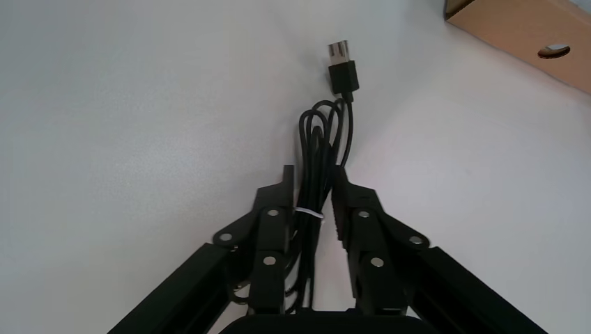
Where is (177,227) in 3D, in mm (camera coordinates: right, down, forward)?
(-68, 33, 172)

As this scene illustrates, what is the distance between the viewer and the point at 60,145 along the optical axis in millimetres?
164

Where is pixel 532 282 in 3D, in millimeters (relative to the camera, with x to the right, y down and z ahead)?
(174, 83, 223)

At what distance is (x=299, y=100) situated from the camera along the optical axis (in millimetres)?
199

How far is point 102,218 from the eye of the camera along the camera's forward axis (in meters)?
0.164

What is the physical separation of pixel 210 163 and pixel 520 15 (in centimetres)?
23.6

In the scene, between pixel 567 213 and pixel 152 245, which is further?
pixel 567 213

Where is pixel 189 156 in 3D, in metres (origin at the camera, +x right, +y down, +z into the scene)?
(-0.063, -0.008, 0.179)

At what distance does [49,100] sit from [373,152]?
19.5cm

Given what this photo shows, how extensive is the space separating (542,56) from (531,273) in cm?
17.0

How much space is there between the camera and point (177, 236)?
17.2 centimetres

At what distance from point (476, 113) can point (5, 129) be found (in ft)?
0.991

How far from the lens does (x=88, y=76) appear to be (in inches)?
6.77

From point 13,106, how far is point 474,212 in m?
0.294

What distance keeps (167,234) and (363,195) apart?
11.3cm

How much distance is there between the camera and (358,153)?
20.5cm

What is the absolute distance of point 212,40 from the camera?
191mm

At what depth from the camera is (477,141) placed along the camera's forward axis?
8.99 inches

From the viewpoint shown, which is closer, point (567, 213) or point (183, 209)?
point (183, 209)

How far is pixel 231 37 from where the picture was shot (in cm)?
19.4
